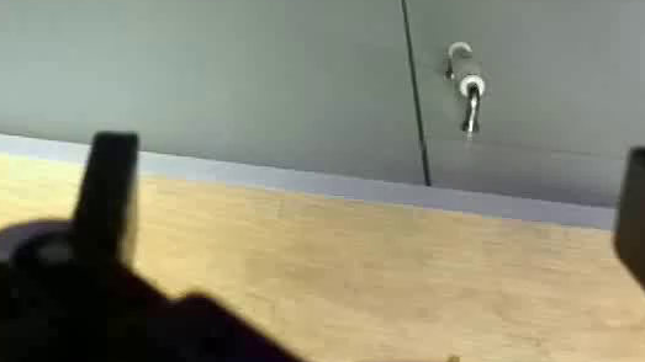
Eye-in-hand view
What's the camera's distance to point (428, 269)? -> 58.6 centimeters
What depth does the camera see point (416, 278) at? -> 58.9 centimeters
Please report the distance between the lens and point (380, 250). -> 58.4 centimeters
Give the depth of point (274, 304) relative to the camera. -> 60.0 centimeters
how far is it point (274, 304) to point (565, 291) -> 17.8 centimeters
Find the depth of point (422, 255). -> 58.3 centimeters
Quick one: depth of point (565, 291)? -> 58.6 centimeters
